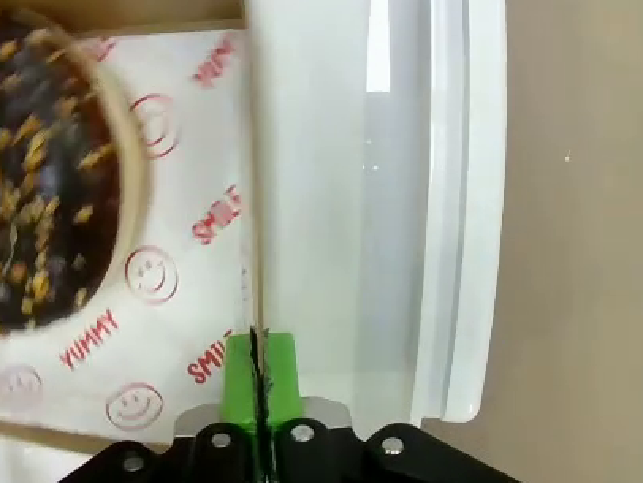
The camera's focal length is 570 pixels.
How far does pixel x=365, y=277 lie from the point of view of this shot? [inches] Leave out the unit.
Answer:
7
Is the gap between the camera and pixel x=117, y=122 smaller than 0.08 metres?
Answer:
No
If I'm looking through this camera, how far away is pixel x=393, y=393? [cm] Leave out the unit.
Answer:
17
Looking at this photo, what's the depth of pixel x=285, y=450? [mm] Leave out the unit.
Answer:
105
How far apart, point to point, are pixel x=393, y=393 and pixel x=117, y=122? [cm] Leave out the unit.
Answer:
11
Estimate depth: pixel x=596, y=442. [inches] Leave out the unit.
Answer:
7
